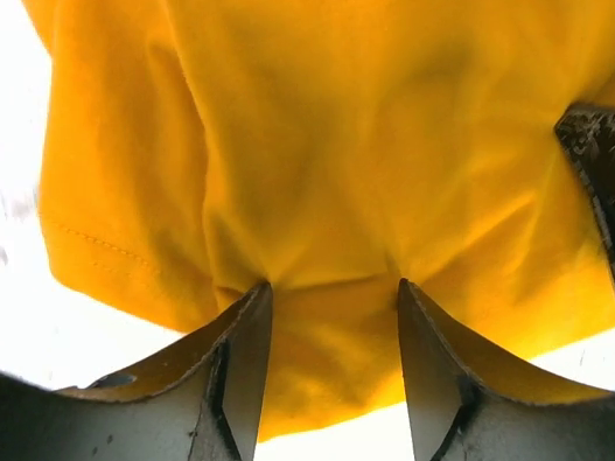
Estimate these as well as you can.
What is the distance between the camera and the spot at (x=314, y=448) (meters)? Its depth is about 0.199 meters.
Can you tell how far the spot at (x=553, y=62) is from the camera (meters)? Looks like 0.133 meters.
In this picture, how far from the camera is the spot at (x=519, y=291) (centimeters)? 15.9 centimeters from the camera.
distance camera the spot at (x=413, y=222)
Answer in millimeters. I'd estimate 144 millimeters.
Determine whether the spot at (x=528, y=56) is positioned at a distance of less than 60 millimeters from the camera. no
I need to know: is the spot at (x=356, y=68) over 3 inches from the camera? yes
